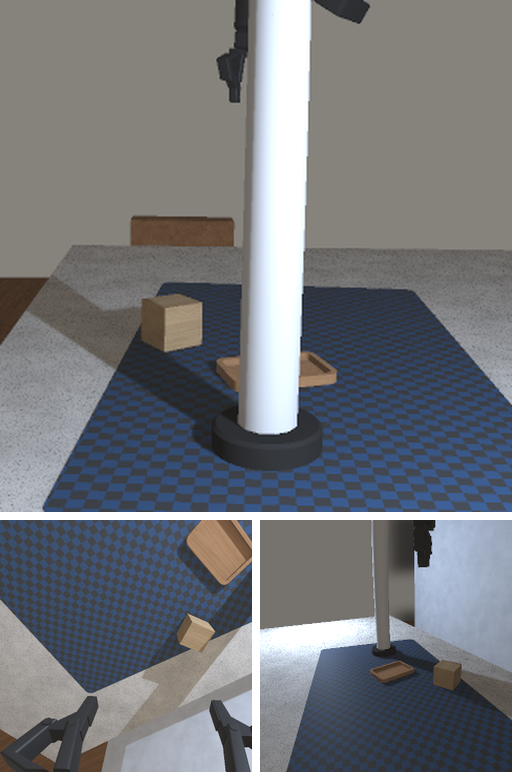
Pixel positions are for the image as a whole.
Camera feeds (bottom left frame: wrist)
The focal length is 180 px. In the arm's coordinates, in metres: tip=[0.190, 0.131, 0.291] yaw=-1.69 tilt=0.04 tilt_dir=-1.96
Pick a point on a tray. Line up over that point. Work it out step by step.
Tray: at (221, 544)
Going straight down, the gripper lands at: (151, 604)
Gap right in the picture ≈ 0.119 m
Gap up in the picture ≈ 0.106 m
Picture right, in the arm's axes = (cos(yaw), sin(yaw)) = (cos(-1.69), sin(-1.69)) = (-0.119, -0.993)
Picture up, in the arm's axes = (-sin(yaw), cos(yaw)) = (0.993, -0.119)
Move = gap right × picture right + gap up × picture up = 0.119 × (-0.119, -0.993) + 0.106 × (0.993, -0.119) = (0.091, -0.131) m
New position = tip + move = (0.190, 0.131) + (0.091, -0.131) = (0.281, 0.000) m
Length of the move = √(0.091² + (-0.131)²) = 0.160 m
Already lined up (within 0.02 m)? 0.160 ≥ 0.02, so no
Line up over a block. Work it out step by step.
Block: at (195, 633)
Going straight down, the gripper lands at: (151, 604)
Gap right in the picture ≈ 0.083 m
Gap up in the picture ≈ -0.040 m
Picture right, in the arm's axes = (cos(yaw), sin(yaw)) = (cos(-1.69), sin(-1.69)) = (-0.119, -0.993)
Picture up, in the arm's axes = (-sin(yaw), cos(yaw)) = (0.993, -0.119)
Move = gap right × picture right + gap up × picture up = 0.083 × (-0.119, -0.993) + (-0.040) × (0.993, -0.119) = (-0.050, -0.078) m
New position = tip + move = (0.190, 0.131) + (-0.050, -0.078) = (0.140, 0.053) m
Length of the move = √((-0.050)² + (-0.078)²) = 0.093 m
Already lined up (within 0.02 m)? 0.093 ≥ 0.02, so no
